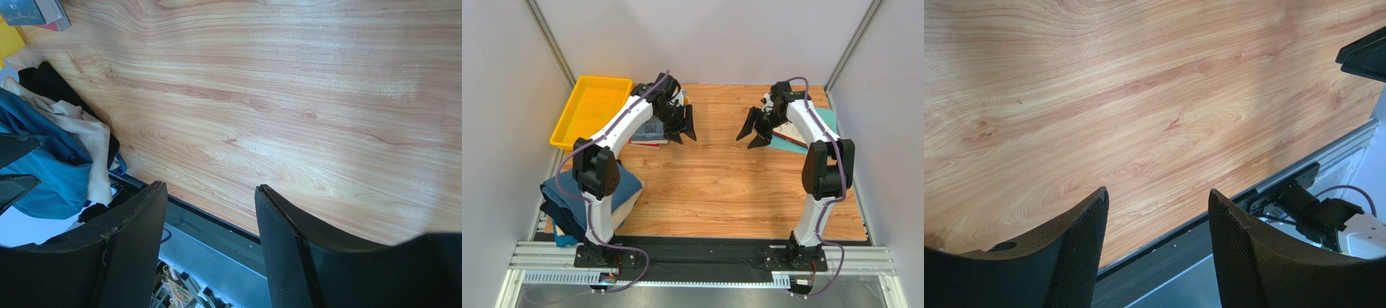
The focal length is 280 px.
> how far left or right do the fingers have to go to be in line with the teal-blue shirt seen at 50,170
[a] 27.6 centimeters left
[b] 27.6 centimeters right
[a] 27.6 centimeters left
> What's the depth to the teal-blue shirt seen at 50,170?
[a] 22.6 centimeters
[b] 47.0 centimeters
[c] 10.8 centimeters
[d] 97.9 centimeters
[b] 47.0 centimeters
